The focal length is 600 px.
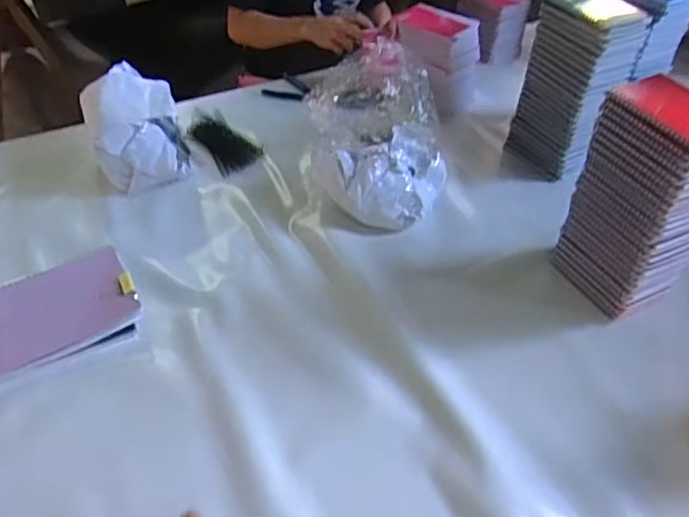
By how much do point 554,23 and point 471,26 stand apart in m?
0.219

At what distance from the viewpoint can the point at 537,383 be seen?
0.758 metres

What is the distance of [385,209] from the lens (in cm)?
90.5

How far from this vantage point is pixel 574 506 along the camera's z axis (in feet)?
2.067

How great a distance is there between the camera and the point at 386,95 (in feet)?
3.116

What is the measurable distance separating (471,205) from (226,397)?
492mm

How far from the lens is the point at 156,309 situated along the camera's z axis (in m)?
0.798

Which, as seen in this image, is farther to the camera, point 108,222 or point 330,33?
point 330,33

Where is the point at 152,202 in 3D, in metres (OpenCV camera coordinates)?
(-0.316, -0.092, 0.967)

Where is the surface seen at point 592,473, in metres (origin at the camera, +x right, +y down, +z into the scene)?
(0.270, 0.236, 0.667)

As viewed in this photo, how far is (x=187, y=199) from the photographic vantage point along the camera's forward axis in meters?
0.976

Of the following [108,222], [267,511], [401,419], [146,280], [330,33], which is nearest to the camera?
[267,511]

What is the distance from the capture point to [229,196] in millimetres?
986

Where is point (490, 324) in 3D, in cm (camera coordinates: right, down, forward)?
(19.6, 8.9, 81.5)

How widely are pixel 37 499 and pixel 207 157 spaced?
0.612 metres

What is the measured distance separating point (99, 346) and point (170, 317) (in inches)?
3.82

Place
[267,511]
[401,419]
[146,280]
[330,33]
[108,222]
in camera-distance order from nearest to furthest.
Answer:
1. [267,511]
2. [401,419]
3. [146,280]
4. [108,222]
5. [330,33]

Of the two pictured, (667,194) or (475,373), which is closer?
(667,194)

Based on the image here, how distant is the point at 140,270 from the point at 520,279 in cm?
53.8

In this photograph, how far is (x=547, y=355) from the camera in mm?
783

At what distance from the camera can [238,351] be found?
77.7 centimetres

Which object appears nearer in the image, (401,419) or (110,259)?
(401,419)

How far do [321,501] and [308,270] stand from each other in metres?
0.347
